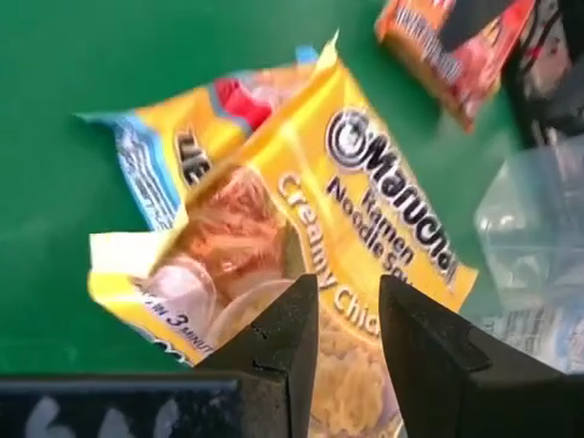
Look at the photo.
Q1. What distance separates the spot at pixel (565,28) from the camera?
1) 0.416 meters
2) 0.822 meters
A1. 1

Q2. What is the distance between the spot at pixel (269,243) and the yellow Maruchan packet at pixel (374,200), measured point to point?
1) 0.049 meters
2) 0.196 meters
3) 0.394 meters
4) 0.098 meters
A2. 1

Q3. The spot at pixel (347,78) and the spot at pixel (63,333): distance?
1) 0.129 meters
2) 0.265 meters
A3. 1

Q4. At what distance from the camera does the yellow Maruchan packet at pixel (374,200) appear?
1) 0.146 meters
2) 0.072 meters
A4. 1

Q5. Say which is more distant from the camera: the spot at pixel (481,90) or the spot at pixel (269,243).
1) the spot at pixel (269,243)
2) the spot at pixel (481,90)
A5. 2

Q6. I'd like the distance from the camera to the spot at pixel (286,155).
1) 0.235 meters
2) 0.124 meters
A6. 2

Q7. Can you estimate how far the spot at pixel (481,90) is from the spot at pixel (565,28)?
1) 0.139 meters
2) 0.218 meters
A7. 2

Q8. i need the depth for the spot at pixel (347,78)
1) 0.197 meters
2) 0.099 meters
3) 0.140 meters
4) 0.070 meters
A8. 3

